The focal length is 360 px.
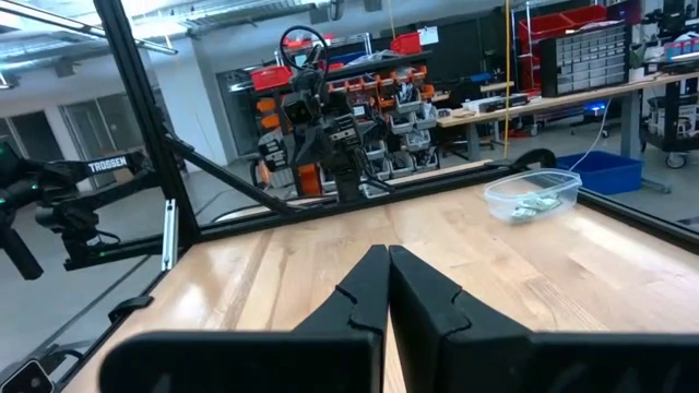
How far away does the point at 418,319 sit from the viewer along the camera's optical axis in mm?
69

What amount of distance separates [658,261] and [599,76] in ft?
7.96

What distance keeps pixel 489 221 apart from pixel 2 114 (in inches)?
254.34

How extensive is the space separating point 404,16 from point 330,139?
4644 millimetres

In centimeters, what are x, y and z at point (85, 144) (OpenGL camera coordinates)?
(-369.3, 74.9, -486.2)

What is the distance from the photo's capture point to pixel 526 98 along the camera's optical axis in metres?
2.26

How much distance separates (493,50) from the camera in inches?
170.86

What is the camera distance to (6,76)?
4.58 metres

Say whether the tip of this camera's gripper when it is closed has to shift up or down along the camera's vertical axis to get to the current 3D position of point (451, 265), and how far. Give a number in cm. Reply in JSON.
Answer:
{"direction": "down", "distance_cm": 7.1}

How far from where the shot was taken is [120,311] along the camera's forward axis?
525 mm

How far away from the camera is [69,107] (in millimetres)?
4720

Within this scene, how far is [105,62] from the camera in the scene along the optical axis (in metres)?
4.64

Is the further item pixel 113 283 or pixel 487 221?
pixel 113 283

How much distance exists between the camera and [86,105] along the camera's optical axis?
4.73 meters

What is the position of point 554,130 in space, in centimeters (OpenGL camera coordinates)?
(237.3, 79.6, -410.3)

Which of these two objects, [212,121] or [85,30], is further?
[212,121]

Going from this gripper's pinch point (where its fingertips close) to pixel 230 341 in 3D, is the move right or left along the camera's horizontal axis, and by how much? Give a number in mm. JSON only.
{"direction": "left", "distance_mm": 22}

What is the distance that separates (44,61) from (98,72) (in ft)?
2.23

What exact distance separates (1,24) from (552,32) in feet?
19.50

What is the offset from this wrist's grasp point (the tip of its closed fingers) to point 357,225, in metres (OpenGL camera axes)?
(0.002, -0.033, -0.567)

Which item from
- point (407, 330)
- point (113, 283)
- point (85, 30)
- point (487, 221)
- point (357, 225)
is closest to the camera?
point (407, 330)

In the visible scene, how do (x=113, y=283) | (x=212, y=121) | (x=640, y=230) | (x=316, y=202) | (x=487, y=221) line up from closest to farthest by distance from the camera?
(x=640, y=230)
(x=487, y=221)
(x=316, y=202)
(x=113, y=283)
(x=212, y=121)

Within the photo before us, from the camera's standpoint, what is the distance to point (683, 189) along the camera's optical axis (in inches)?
93.95

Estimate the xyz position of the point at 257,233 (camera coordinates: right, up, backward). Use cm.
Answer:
(-20.1, -7.4, -75.4)

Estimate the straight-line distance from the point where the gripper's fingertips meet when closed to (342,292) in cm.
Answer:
3.8

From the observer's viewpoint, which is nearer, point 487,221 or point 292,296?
point 292,296

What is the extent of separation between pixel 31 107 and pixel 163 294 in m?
5.88
